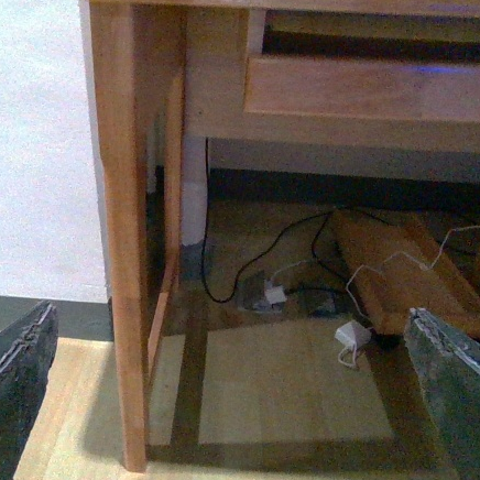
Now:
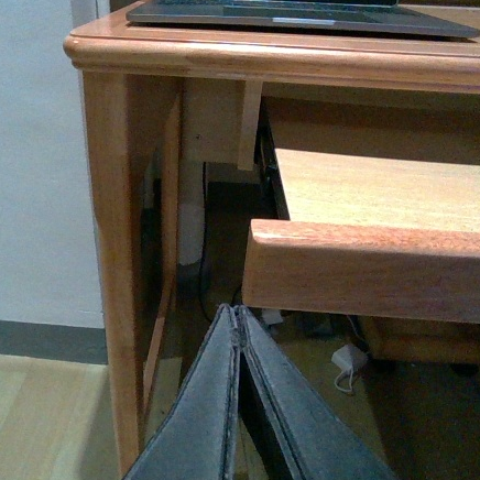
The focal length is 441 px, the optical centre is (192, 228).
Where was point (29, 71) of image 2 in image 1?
[33, 36]
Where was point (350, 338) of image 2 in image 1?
[353, 315]
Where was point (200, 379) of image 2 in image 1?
on the gripper
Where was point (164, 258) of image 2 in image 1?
[167, 236]
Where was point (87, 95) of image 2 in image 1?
[94, 28]
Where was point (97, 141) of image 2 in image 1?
[104, 78]
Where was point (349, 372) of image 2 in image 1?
[352, 347]
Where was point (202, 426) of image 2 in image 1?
on the gripper
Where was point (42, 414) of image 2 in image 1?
[46, 388]
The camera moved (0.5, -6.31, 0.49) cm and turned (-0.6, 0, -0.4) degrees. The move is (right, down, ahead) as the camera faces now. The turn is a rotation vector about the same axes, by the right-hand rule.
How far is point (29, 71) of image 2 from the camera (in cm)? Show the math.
Same point in image 1: (33, 36)
Lens distortion: small
Corrected for the turn = (33, 36) rotated by (0.6, 0, 0.4) degrees = (34, 29)
Disparity in y = 29 - 71 = -42 px
Pixels from centre = 29 - 228 = -199 px
Depth = (focal length * move down - pixels from centre * move ahead) / disparity = (441 * (-6.31) - (-199) * 0.49) / (-42) = (-2782.71 - (-97.51)) / (-42) = -2685.2 / (-42) = 63.9 cm
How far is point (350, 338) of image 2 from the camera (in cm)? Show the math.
Same point in image 1: (353, 315)
Lens distortion: small
Corrected for the turn = (353, 315) rotated by (0.6, 0, 0.4) degrees = (352, 311)
Disparity in y = 311 - 338 = -27 px
Pixels from centre = 311 - 228 = 83 px
Depth = (focal length * move down - pixels from centre * move ahead) / disparity = (441 * (-6.31) - 83 * 0.49) / (-27) = (-2782.71 - 40.67) / (-27) = -2823.38 / (-27) = 104.6 cm
